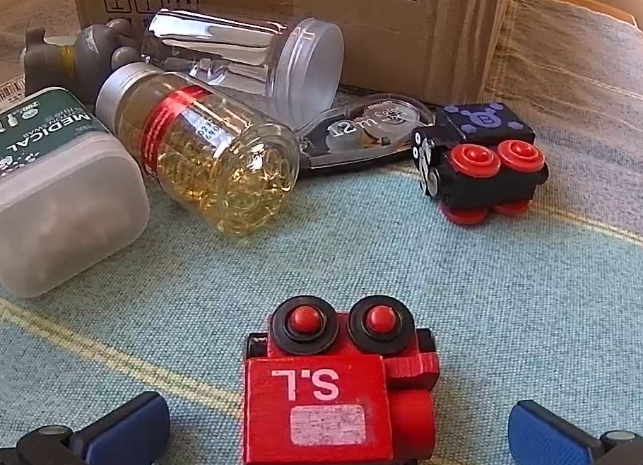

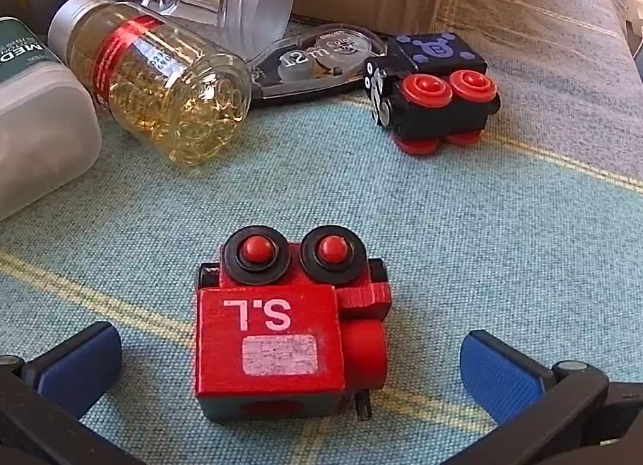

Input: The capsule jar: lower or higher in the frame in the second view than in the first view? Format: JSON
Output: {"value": "higher"}
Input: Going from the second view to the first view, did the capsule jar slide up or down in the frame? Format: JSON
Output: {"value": "down"}
